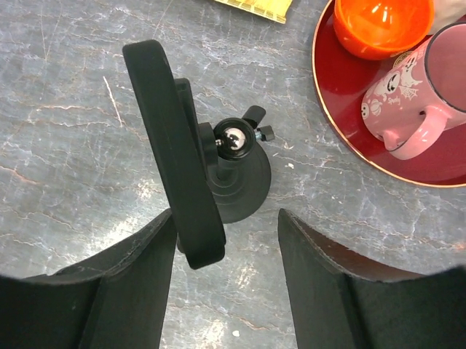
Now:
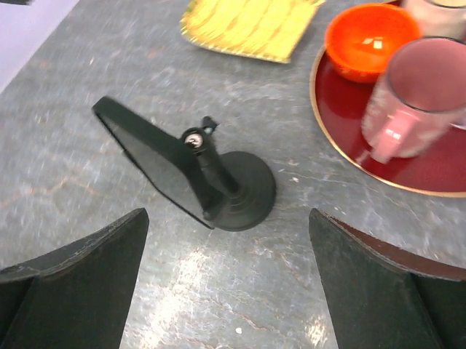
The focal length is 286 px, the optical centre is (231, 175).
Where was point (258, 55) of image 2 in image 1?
[250, 8]
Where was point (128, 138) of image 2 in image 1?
moved
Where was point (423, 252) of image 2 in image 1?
[409, 239]
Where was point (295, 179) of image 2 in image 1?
[290, 165]
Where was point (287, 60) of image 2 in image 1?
[284, 20]
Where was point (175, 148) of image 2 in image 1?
moved
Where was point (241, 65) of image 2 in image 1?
[222, 16]
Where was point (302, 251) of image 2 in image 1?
hidden
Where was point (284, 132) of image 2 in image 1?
[277, 109]
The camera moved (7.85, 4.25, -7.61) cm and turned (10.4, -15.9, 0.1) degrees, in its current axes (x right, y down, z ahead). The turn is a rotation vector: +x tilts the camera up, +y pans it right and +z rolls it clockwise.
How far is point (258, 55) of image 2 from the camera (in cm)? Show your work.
Same point in image 1: (250, 8)
Lens distortion: small
Corrected for the turn = (250, 8) rotated by (-10.4, 15.9, -0.1) degrees = (328, 65)
Disparity in x = 328 - 258 = 70 px
Pixels from centre = 328 - 231 = 97 px
Depth = (focal length * move right - pixels from centre * move ahead) / disparity = (286 * 7.85 - 97 * (-7.61)) / 70 = (2245.1 - (-738.17)) / 70 = 2983.27 / 70 = 42.6 cm
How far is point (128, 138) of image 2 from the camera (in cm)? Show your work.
Same point in image 1: it moved, so can't triangulate
Estimated depth ≈ 16.3 cm
